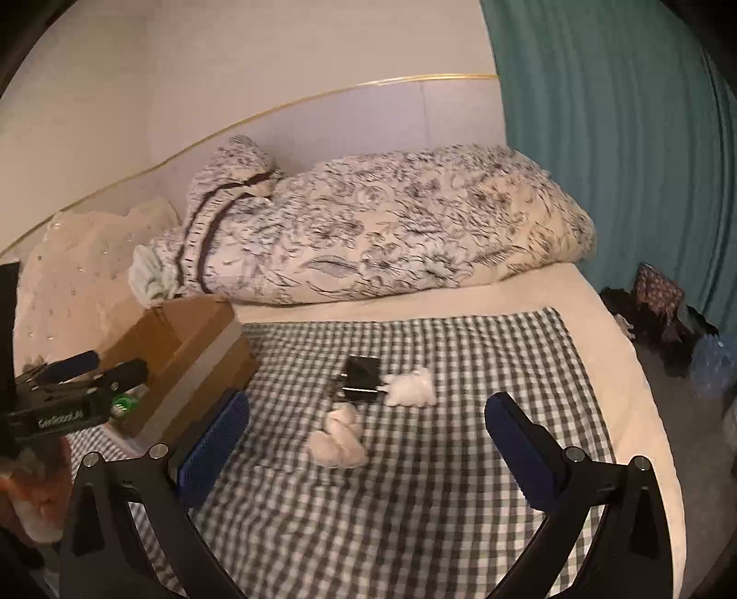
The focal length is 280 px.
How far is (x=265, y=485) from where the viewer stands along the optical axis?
28.6 centimetres

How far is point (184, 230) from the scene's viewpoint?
65.5 cm

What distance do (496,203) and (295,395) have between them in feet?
1.866

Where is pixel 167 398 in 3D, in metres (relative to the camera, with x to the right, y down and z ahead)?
(-0.245, 0.108, 0.271)

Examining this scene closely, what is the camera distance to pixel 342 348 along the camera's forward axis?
0.492 m

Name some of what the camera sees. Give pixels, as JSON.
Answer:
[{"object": "floor", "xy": [702, 445]}, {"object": "box", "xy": [184, 341]}]

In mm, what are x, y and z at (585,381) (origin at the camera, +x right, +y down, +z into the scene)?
(295, 98, 294)

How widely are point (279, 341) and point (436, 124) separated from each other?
1040mm

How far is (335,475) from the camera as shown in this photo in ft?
0.954

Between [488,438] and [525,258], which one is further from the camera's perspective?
[525,258]

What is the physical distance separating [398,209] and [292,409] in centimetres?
47.7

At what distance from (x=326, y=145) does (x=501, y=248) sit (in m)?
0.966

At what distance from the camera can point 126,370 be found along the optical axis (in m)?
0.136

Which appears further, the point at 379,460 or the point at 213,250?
the point at 213,250

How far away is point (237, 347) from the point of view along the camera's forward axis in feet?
1.398

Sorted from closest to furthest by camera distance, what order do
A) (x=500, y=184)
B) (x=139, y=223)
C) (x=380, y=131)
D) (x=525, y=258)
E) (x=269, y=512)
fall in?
(x=269, y=512) → (x=525, y=258) → (x=500, y=184) → (x=380, y=131) → (x=139, y=223)

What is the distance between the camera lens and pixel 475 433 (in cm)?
30.3

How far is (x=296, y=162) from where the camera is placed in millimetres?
1195
